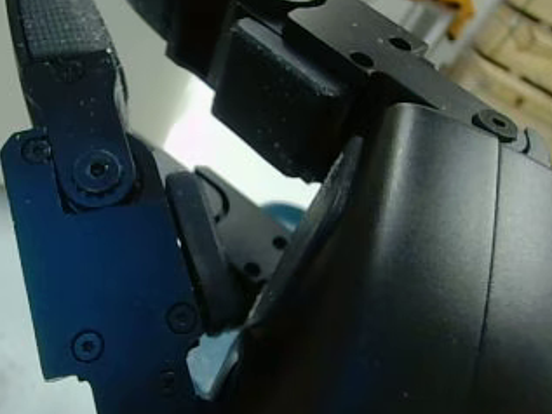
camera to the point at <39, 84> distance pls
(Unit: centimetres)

7.7 cm

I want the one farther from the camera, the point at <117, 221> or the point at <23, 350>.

the point at <23, 350>

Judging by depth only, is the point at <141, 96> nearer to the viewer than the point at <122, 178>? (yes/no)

no

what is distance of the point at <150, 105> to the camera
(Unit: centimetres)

24.5 cm

